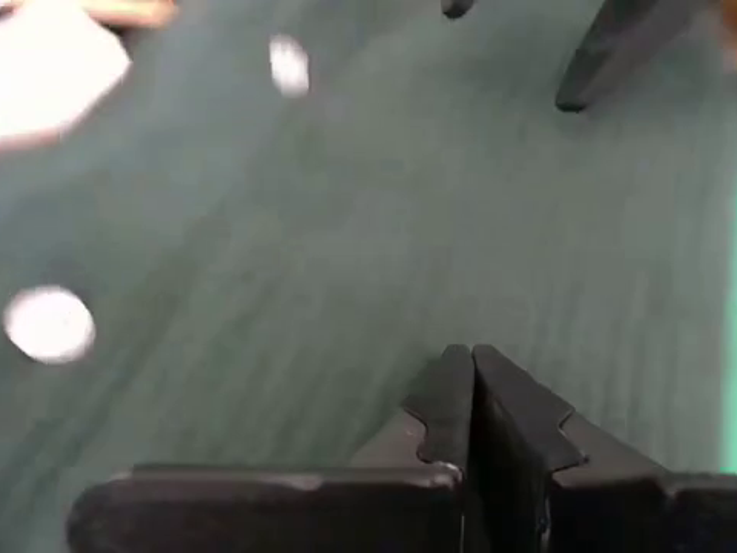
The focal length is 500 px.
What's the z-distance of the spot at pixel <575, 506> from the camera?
About 4.7 centimetres.
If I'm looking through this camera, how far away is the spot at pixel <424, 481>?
Roughly 3.4 centimetres.
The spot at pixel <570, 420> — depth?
About 6.8 centimetres from the camera.
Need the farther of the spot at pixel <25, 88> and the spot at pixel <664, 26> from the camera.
Looks like the spot at pixel <25, 88>.
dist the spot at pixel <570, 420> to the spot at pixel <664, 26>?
About 12.0 centimetres, straight-line.
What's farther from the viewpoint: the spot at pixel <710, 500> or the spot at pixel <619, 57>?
The spot at pixel <619, 57> is the more distant one.
